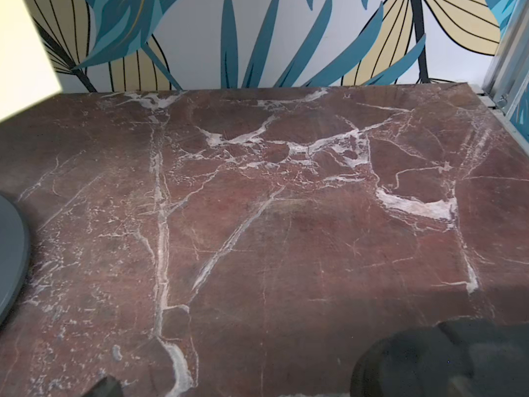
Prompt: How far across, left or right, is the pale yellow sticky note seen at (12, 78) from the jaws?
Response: Best guess: 6.7 cm left.

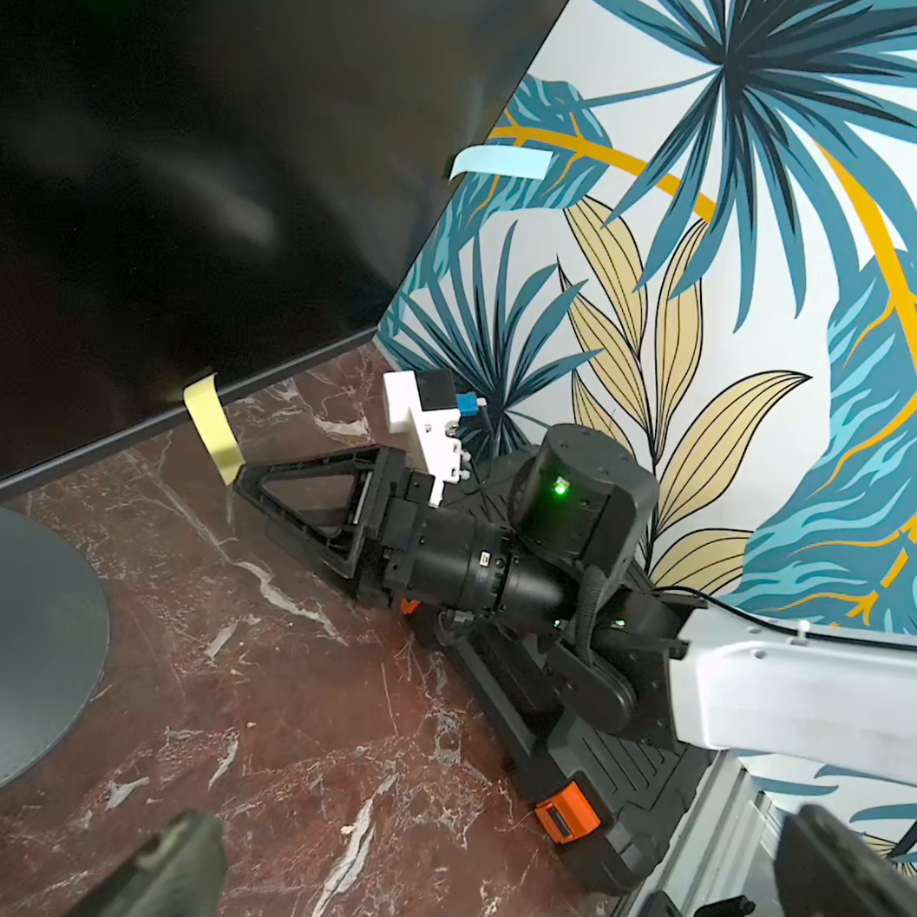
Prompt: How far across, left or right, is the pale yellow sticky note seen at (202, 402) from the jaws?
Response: Best guess: 17.4 cm left.

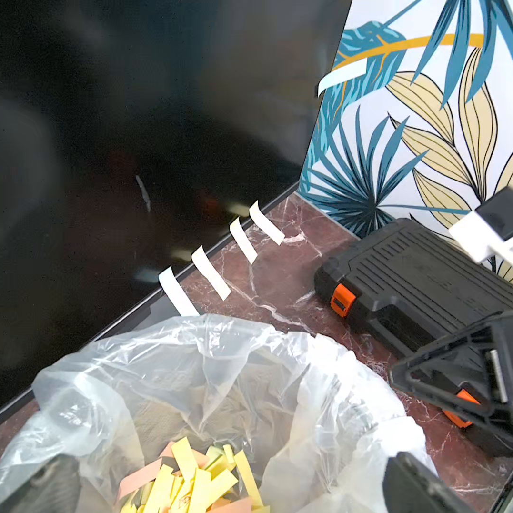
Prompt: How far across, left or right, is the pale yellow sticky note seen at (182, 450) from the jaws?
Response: Best guess: 5.4 cm left.

